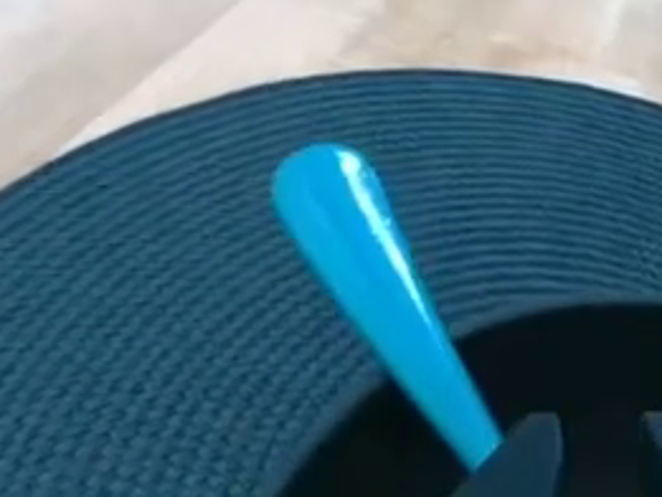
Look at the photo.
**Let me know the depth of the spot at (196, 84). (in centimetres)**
30.5 cm

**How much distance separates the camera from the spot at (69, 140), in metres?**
0.281 m

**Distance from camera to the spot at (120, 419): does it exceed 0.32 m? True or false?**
False

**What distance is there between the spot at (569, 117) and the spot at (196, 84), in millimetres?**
133 mm

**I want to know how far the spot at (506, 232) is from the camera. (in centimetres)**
25.8 cm

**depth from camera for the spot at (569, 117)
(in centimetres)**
30.0 cm

